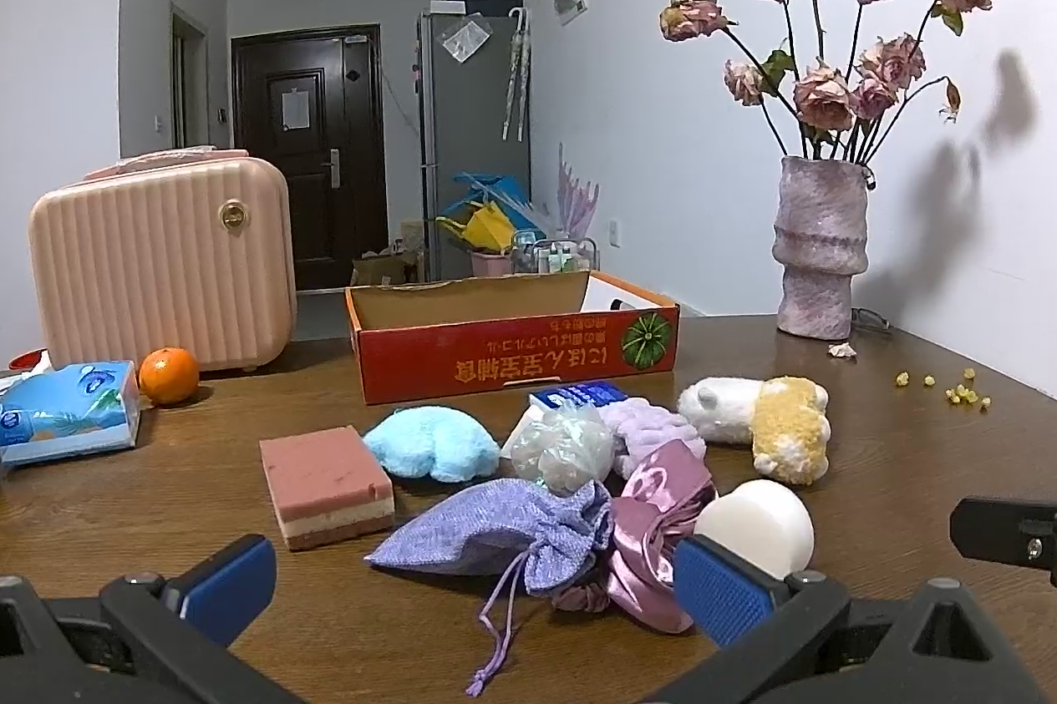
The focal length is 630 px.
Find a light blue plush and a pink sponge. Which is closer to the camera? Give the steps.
Light blue plush: pixel (434, 444), depth ≈ 42.1 cm
Pink sponge: pixel (326, 486), depth ≈ 36.7 cm
Depths: 36.7 < 42.1
Answer: pink sponge
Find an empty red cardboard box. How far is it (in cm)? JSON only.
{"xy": [518, 346], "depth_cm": 59.0}
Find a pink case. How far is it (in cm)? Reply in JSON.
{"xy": [163, 259], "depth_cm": 60.3}
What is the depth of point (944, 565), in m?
0.295
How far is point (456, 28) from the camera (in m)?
2.834
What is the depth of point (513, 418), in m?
0.543
